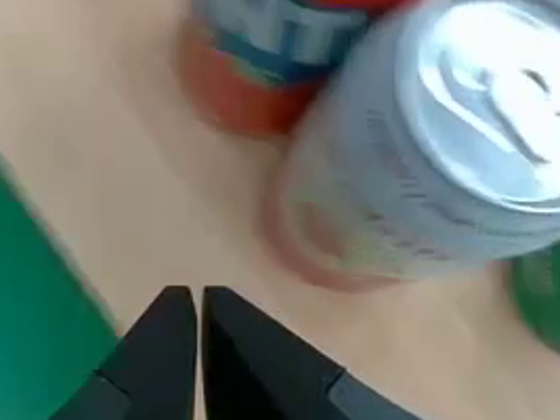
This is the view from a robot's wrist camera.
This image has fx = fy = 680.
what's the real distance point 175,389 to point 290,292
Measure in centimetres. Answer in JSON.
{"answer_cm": 19}
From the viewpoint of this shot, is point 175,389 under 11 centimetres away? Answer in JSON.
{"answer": true}
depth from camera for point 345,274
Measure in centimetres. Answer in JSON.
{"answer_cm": 22}
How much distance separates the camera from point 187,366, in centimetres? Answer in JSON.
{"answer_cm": 8}
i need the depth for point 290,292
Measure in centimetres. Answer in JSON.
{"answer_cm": 26}
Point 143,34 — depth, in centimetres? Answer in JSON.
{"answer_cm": 27}
